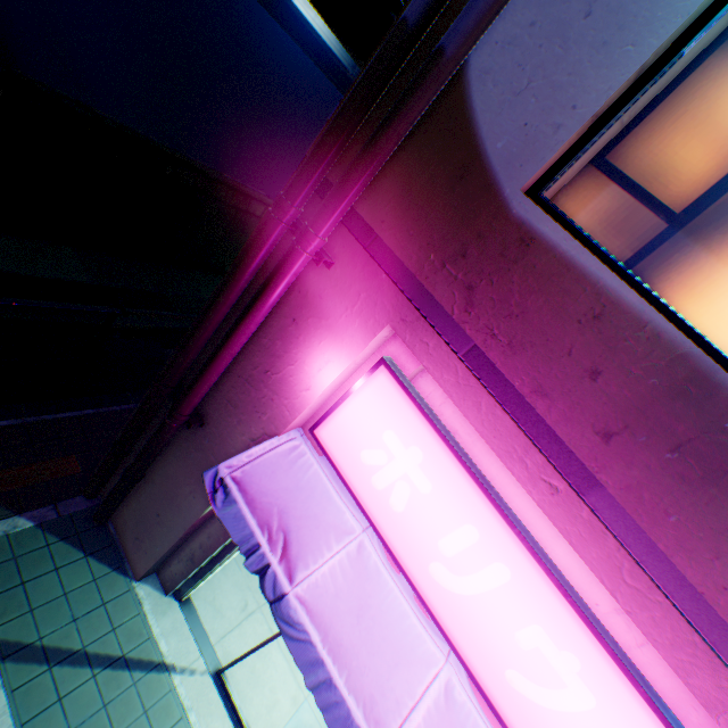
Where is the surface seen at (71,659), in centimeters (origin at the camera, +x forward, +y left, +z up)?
(434, 349, -352)

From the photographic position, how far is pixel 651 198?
8.86 ft

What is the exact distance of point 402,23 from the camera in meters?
2.56

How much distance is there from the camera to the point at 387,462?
10.7ft

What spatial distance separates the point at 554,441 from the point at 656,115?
2505 millimetres

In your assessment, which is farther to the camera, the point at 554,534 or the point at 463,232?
the point at 554,534

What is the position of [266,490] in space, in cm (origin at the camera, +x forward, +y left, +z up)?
(355, 95, -124)

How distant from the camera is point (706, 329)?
2.57 metres

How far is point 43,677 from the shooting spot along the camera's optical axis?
411 centimetres

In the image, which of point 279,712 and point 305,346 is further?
point 279,712

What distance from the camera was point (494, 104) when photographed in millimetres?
2627

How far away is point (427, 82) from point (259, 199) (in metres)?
21.8

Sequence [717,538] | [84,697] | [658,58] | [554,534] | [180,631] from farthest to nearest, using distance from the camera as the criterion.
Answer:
[180,631] → [84,697] → [554,534] → [658,58] → [717,538]

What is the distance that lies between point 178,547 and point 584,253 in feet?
19.3

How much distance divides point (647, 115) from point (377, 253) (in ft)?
7.28

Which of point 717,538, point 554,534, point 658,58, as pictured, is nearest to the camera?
point 717,538

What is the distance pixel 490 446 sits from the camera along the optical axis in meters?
2.73

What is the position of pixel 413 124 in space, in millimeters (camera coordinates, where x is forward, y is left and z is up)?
(2676, -364, 1760)

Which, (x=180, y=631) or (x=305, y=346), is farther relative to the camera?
(x=180, y=631)

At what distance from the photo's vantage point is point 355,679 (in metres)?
2.92

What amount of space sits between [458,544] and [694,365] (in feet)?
6.69

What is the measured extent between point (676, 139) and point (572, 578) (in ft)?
11.2

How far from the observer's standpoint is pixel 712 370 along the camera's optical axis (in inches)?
82.7
